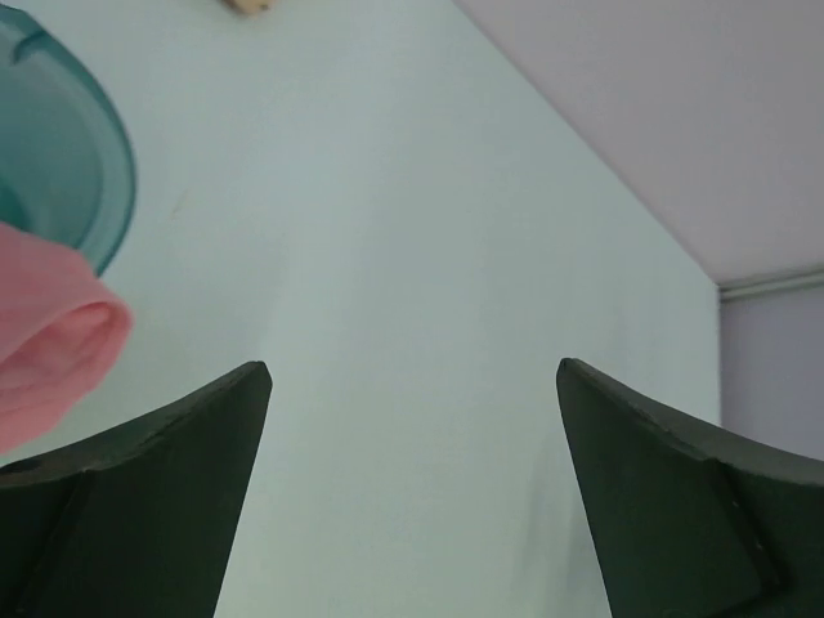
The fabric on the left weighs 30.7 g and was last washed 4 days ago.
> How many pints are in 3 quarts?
6 pints
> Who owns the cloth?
The photo can't tell me that.
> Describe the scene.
A mostly bare, pale surface fills the view, with two dark gripper fingers at the bottom. On the left are a rounded teal object and a piece of pink fabric, both cut off by the edge. A small tan object peeks in at the top, and a greyish area lies beyond the surface on the right.
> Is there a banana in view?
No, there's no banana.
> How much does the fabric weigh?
30.7 g
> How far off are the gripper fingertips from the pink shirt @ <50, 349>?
5.5 inches
